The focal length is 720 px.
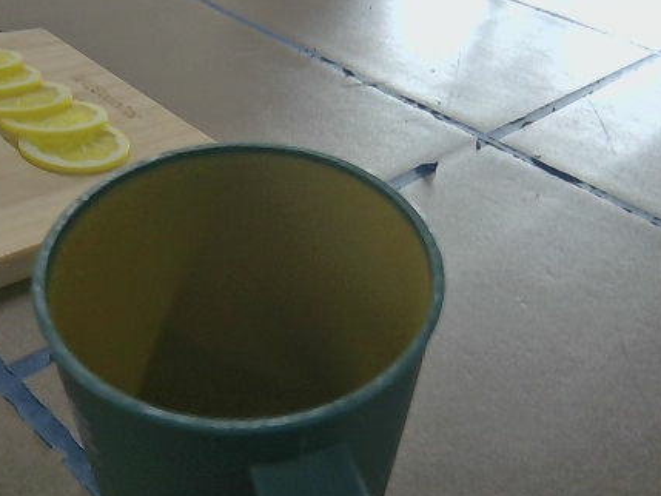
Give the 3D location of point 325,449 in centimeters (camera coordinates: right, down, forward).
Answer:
(-0.1, 3.8, 13.7)

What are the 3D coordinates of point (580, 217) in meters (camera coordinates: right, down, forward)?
(0.189, -0.023, 0.564)

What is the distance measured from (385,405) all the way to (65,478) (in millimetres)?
185

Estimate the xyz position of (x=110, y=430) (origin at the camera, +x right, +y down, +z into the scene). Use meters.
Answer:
(-0.044, 0.036, 0.139)

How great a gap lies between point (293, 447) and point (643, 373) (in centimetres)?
33.3

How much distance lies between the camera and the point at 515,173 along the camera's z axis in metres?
0.61

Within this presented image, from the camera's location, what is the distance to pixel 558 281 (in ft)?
1.57

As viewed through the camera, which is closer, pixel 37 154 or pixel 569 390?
pixel 569 390

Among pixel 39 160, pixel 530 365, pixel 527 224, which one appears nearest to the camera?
pixel 530 365

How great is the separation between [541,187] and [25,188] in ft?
1.30

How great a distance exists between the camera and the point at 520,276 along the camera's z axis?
474 mm

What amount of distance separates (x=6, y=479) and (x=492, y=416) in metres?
0.22

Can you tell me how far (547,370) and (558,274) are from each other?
0.351ft

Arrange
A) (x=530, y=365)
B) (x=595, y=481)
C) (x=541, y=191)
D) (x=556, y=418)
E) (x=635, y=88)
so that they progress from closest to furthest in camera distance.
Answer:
(x=595, y=481) < (x=556, y=418) < (x=530, y=365) < (x=541, y=191) < (x=635, y=88)

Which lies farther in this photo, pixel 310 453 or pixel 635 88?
pixel 635 88

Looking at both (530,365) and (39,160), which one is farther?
(39,160)

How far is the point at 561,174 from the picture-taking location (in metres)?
0.62

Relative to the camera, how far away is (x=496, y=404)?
1.197 ft

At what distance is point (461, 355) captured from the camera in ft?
1.29

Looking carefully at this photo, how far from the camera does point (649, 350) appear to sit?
432 millimetres

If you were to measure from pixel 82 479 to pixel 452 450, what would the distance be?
16.4 centimetres

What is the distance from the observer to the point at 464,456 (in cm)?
33.0

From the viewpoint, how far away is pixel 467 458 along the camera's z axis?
0.33 m
